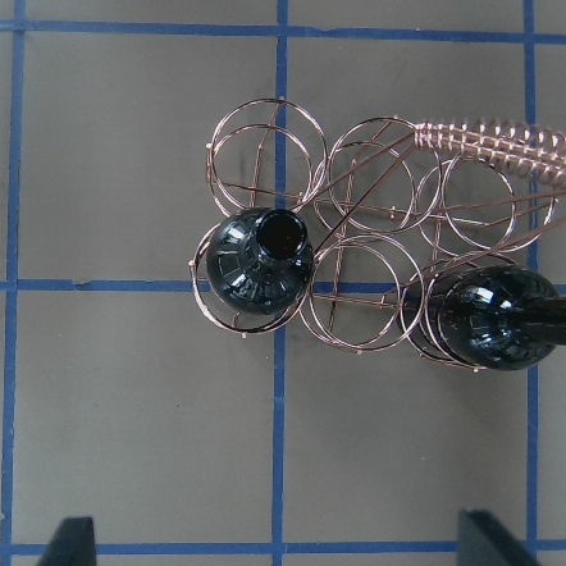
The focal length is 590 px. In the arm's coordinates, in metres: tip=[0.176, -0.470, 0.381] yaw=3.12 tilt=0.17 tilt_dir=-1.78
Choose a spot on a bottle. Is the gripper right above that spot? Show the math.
Bottle: pixel (260, 252)
Where the gripper would land: (230, 402)
Offset right in the image ≈ 0.008 m
Offset up in the image ≈ 0.094 m
Image right, in the arm's axes = (cos(yaw), sin(yaw)) = (cos(3.12), sin(3.12)) = (-1.000, 0.022)
Image up, in the arm's axes = (-sin(yaw), cos(yaw)) = (-0.022, -1.000)
Move = offset right · image right + offset up · image up = 0.008 · (-1.000, 0.022) + 0.094 · (-0.022, -1.000) = (-0.010, -0.094) m
New position = tip + move = (0.176, -0.470) + (-0.010, -0.094) = (0.166, -0.564) m
Length of the move = √((-0.010)² + (-0.094)²) = 0.095 m
Lined up (within 0.02 m)? 0.095 ≥ 0.02, so no
